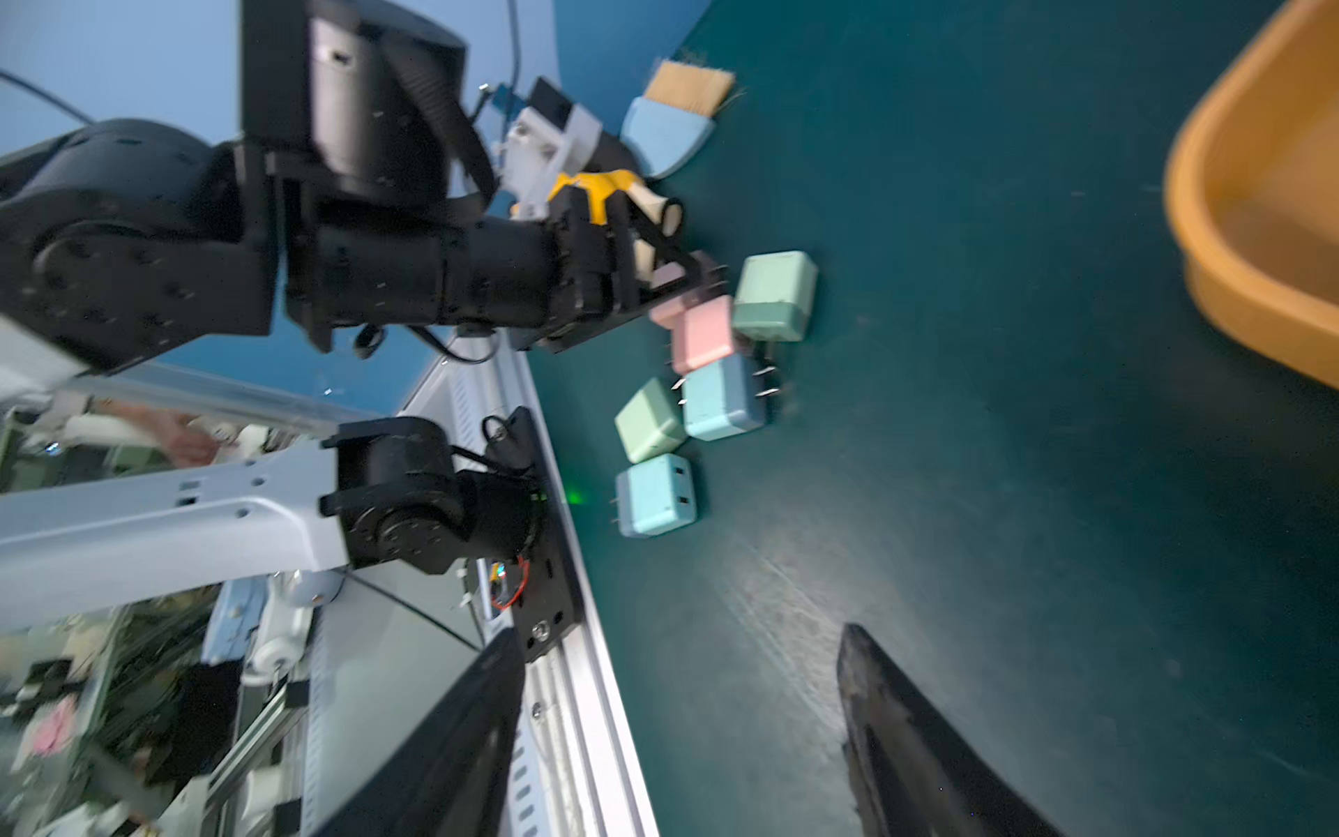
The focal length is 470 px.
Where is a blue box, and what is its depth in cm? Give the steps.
Location: (722, 405)
Edge pixels: (715, 362), (728, 436)
Apparent size = sqrt((728 - 715)^2 + (436 - 362)^2) = 75 px
True size: about 4.3 cm
Distance from the camera = focal length * true size / apparent size = 470 * 4.3 / 75 = 26.9 cm
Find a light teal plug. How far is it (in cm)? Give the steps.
Location: (648, 423)
Edge pixels: (637, 392), (660, 454)
Apparent size = sqrt((660 - 637)^2 + (454 - 392)^2) = 66 px
True size: about 4.4 cm
Distance from the camera = focal length * true size / apparent size = 470 * 4.4 / 66 = 31.3 cm
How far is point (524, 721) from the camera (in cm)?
34.5
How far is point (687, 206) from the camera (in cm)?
38.7
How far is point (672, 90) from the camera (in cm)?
42.8
